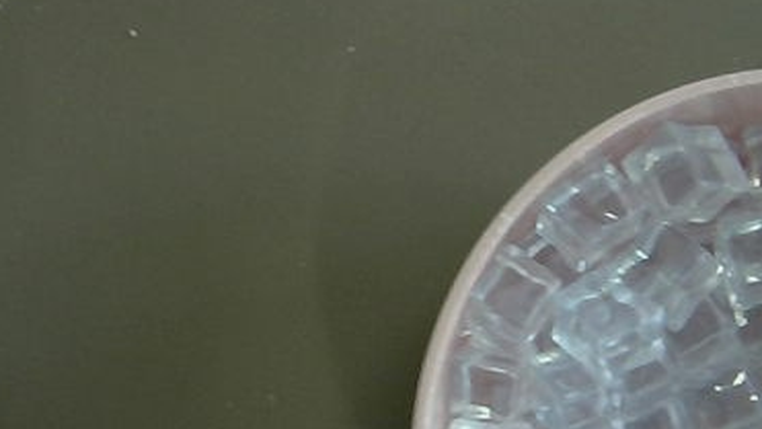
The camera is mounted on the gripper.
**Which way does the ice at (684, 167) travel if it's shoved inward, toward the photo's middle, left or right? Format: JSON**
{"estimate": "left"}

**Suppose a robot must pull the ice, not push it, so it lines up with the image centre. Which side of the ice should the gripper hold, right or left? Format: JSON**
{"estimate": "left"}

